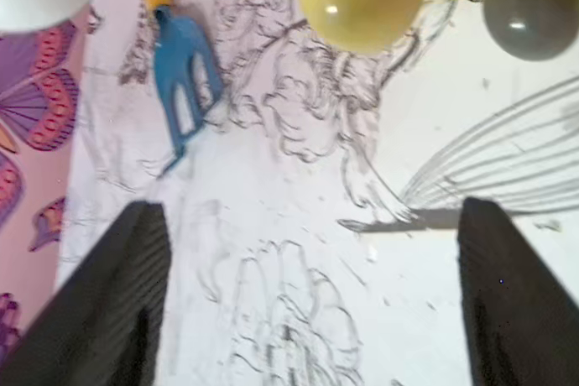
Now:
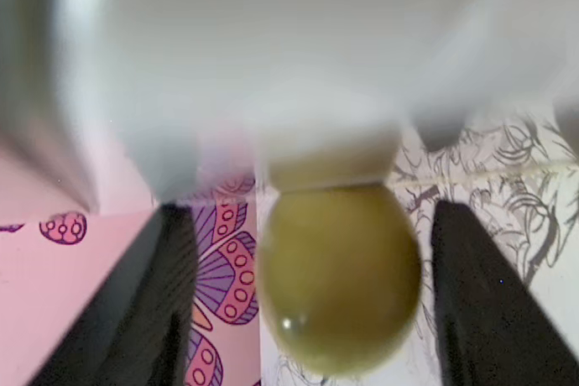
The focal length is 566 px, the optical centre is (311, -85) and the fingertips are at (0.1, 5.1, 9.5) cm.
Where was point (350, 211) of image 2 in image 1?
out of view
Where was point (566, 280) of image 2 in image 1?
[419, 77]
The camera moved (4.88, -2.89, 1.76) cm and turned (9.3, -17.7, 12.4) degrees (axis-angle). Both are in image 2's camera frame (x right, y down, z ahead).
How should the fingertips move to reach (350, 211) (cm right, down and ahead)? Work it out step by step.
Same point in image 1: out of view, so can't triangulate
Depth ≈ 9.3 cm
Right of the camera ≈ 0.6 cm
Down from the camera ≈ 4.5 cm
From the fingertips = (right, down, depth) − fingertips = (0.6, 4.5, 9.3) − (0.1, 5.1, 9.5) = (0.5, -0.6, -0.2) cm
Between the fingers? yes
